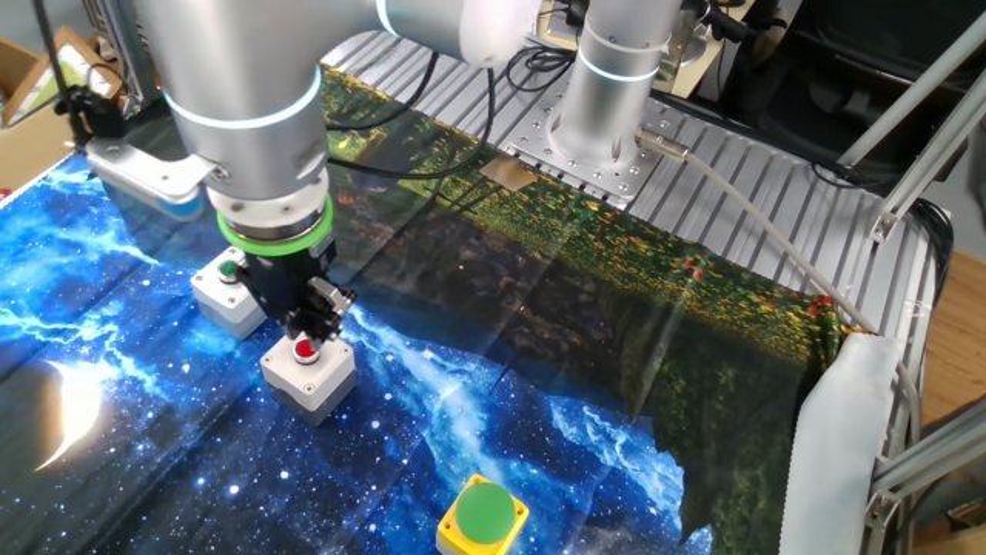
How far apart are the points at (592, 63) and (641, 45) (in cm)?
8.0
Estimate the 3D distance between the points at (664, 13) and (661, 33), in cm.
3.4
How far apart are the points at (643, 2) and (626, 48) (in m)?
0.071
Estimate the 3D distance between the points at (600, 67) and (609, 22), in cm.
7.2
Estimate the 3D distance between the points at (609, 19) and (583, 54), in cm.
8.5
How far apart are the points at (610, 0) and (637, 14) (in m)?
0.041
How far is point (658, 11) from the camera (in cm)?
93.5
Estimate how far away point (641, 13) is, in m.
0.935
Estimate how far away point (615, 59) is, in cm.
99.6
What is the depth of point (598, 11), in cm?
97.0
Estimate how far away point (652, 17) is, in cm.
94.0
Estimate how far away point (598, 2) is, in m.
0.967
